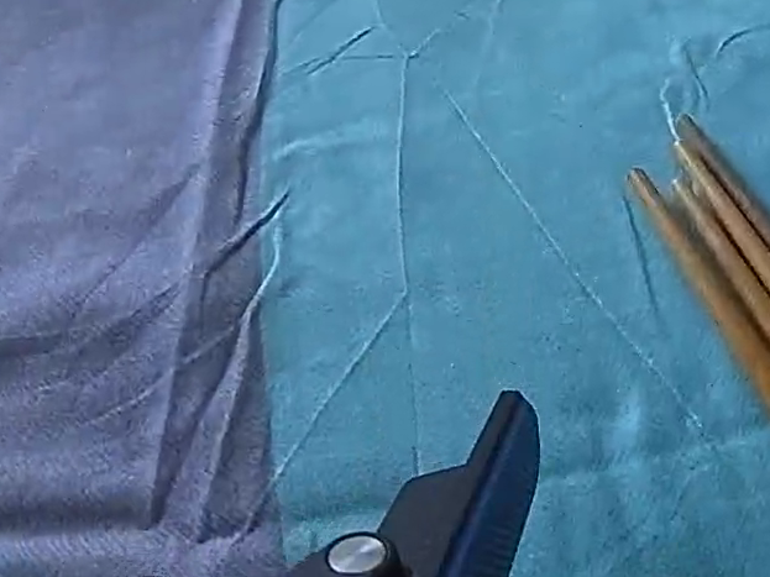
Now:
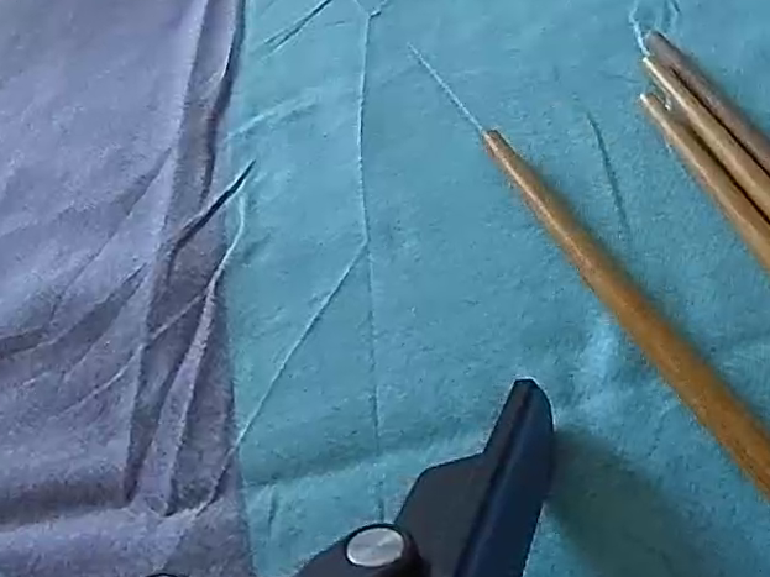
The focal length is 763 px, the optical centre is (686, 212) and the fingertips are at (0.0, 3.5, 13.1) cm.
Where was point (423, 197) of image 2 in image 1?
[463, 253]
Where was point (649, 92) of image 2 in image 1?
[679, 176]
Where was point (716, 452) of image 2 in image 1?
[729, 520]
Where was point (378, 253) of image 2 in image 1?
[419, 304]
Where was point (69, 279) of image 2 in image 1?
[90, 286]
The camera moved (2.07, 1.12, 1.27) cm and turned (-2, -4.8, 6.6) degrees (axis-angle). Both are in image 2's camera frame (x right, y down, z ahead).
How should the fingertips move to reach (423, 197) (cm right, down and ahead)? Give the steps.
Match in image 1: (463, 253)
Lens distortion: small
Without the rotation = (463, 253) rotated by (2, 4.8, -6.6) degrees = (536, 247)
Parallax in x = 536 - 423 = 113 px
Pixels from centre = 536 - 686 = -150 px
Depth = (focal length × move right - pixels from centre × move ahead) / parallax = (763 × 2.07 - (-150) × 1.27) / 113 = (1579.41 - (-190.5)) / 113 = 1769.91 / 113 = 15.7 cm
Right of the camera ≈ -5.6 cm
Down from the camera ≈ -0.3 cm
From the fingertips = (right, down, depth) - fingertips = (-5.6, -0.3, 15.7) - (0.0, 3.5, 13.1) = (-5.6, -3.8, 2.6) cm
Is that point where the fingertips would close? no
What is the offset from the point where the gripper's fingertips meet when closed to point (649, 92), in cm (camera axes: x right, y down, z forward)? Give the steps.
Match in image 1: (679, 176)
Lens distortion: small
Without the rotation = (679, 176) rotated by (2, 4.8, -6.6) degrees = (737, 147)
Parallax in x = 737 - 649 = 88 px
Pixels from centre = 737 - 686 = 51 px
Depth = (focal length × move right - pixels from centre × move ahead) / parallax = (763 × 2.07 - 51 × 1.27) / 88 = (1579.41 - 64.77) / 88 = 1514.64 / 88 = 17.2 cm
Right of the camera = (x - centre x) × depth / focal length = (649 - 686) × 17.2 / 763 = -0.8 cm
Down from the camera = (y - centre y) × depth / focal length = (92 - 212) × 17.2 / 763 = -2.7 cm
From the fingertips = (right, down, depth) - fingertips = (-0.8, -2.7, 17.2) - (0.0, 3.5, 13.1) = (-0.8, -6.2, 4.1) cm
Is that point where the fingertips would close? no
